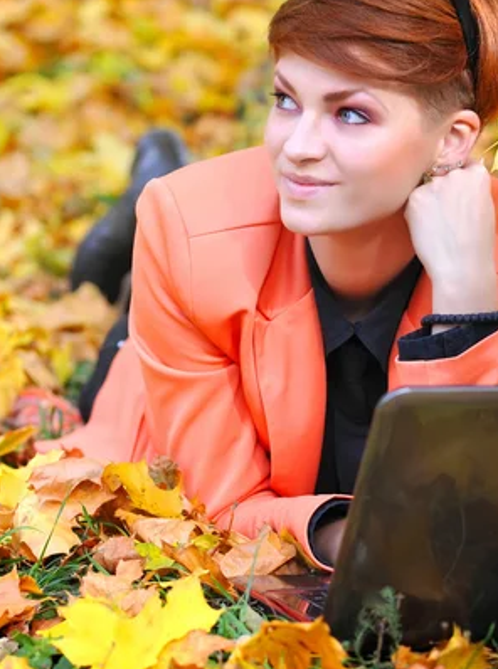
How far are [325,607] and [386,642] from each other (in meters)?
0.12

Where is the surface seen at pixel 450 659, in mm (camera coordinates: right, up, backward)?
(288, -466, -2004)

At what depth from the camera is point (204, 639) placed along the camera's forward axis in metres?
2.04

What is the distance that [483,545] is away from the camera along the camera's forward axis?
1988mm

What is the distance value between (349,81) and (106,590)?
0.90 meters

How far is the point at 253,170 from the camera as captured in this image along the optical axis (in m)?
2.53

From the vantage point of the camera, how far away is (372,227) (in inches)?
96.1

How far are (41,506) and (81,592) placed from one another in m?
0.29

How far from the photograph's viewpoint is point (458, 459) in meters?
1.89

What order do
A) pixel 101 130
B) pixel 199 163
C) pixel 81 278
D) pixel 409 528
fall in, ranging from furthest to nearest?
1. pixel 101 130
2. pixel 81 278
3. pixel 199 163
4. pixel 409 528

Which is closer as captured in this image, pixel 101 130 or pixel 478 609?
pixel 478 609

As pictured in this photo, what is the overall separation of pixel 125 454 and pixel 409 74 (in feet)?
3.46

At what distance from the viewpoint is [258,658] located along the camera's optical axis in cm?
202

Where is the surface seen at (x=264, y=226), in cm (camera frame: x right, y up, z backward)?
(3, 19, -246)

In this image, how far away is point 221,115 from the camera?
17.5 ft

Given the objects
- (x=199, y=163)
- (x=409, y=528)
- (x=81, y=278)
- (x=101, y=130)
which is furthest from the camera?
(x=101, y=130)

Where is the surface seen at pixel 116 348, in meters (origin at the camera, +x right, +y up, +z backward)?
(-0.31, -0.03, -3.31)

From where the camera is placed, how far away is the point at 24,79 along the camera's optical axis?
5.54m

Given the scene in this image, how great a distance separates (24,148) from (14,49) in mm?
715

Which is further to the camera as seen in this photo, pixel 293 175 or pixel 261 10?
pixel 261 10

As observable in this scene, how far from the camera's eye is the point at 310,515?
2.37m

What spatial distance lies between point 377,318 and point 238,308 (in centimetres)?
27

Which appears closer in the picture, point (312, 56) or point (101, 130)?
point (312, 56)
